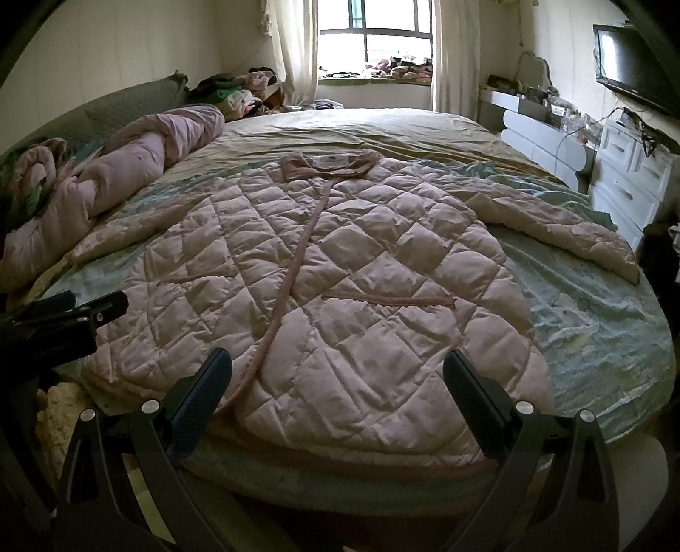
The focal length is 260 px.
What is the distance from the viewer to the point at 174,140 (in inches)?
33.74

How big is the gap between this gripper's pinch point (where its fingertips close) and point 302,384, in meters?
0.089

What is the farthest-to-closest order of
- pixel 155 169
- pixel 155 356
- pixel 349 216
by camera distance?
pixel 155 169 > pixel 349 216 > pixel 155 356

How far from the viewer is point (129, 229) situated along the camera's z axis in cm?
45.6

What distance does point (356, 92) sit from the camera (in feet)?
7.481

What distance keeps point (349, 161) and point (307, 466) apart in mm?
607

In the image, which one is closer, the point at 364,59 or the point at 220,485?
the point at 220,485

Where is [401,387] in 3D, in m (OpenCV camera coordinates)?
(0.052, 0.088, 0.195)

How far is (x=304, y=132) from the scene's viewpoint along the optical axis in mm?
977

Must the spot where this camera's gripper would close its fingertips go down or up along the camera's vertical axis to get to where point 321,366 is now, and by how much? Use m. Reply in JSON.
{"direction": "down", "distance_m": 0.036}

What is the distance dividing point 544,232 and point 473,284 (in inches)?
9.04

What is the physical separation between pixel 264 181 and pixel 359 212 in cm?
27.1

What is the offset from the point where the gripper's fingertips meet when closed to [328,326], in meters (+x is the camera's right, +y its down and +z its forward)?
(-0.010, 0.008, 0.117)

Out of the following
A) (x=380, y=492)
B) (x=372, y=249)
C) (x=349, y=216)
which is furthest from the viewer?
(x=349, y=216)

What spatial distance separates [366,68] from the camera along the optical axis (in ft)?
7.407

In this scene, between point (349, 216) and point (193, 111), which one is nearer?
point (349, 216)

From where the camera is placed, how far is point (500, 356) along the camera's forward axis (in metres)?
0.190

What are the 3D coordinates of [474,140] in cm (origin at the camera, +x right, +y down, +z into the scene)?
(54.6, -55.6, 83.0)

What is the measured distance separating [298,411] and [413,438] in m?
0.090

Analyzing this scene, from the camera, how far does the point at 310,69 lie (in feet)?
6.521

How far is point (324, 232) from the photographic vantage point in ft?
1.175

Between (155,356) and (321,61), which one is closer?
(155,356)

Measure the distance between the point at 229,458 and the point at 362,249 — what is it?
0.279 metres

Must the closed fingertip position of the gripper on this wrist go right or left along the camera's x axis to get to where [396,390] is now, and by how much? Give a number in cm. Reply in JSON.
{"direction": "right", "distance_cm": 4.6}

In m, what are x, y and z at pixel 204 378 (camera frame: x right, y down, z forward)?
(-0.051, 0.038, 0.085)

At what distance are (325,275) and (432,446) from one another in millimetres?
209

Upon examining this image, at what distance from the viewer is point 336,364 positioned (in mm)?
212
